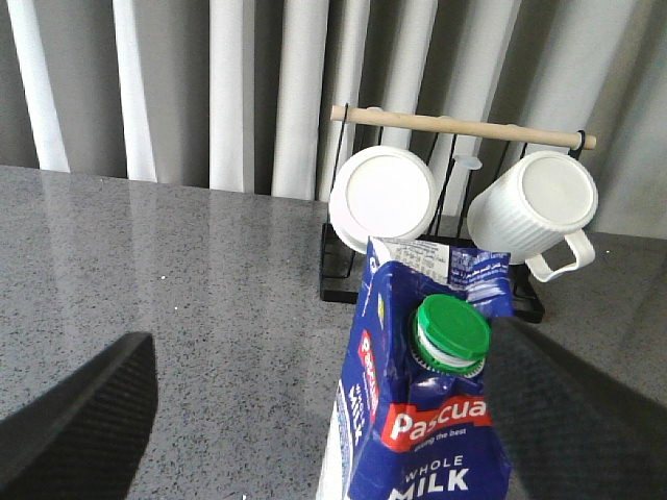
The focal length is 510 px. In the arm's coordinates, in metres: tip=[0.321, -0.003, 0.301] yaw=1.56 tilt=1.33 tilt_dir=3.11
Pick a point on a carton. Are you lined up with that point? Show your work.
Carton: pixel (422, 406)
Going straight down, the gripper lands: below the image
Offset right in the image ≈ 0.043 m
Offset up in the image ≈ 0.041 m
Image right, in the arm's axes = (cos(yaw), sin(yaw)) = (cos(1.56), sin(1.56)) = (0.011, 1.000)
Image up, in the arm's axes = (-sin(yaw), cos(yaw)) = (-1.000, 0.011)
Move = offset right * image right + offset up * image up = 0.043 * (0.011, 1.000) + 0.041 * (-1.000, 0.011) = (-0.041, 0.043) m
Target = tip + move = (0.321, -0.003) + (-0.041, 0.043) = (0.280, 0.040) m
Length of the move = sqrt((-0.041)^2 + 0.043^2) = 0.059 m
Lined up (within 0.02 m)? 0.059 >= 0.02, so no
